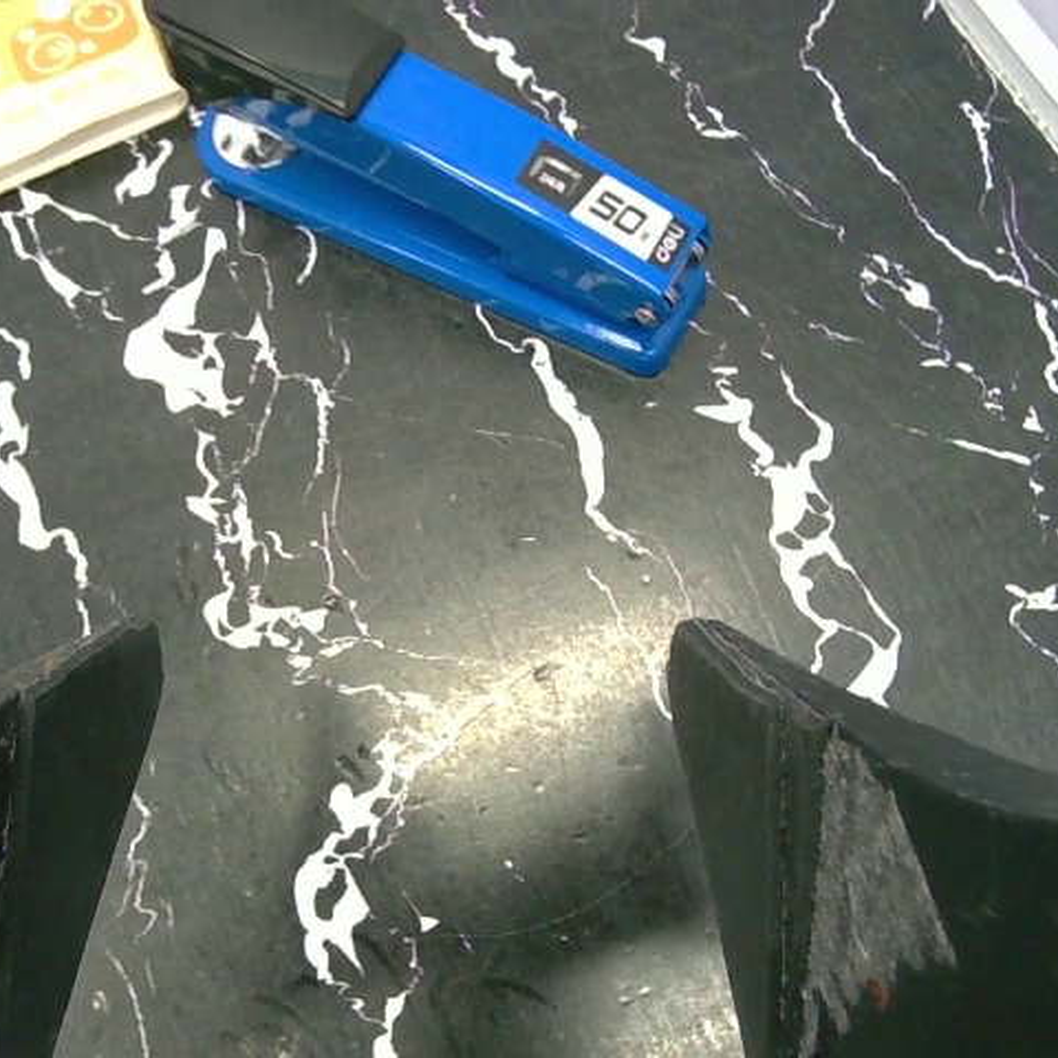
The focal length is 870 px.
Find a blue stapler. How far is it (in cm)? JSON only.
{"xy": [333, 131], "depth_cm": 20.2}
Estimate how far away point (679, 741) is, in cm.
14.3
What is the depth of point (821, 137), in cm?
23.4
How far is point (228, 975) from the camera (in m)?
0.193
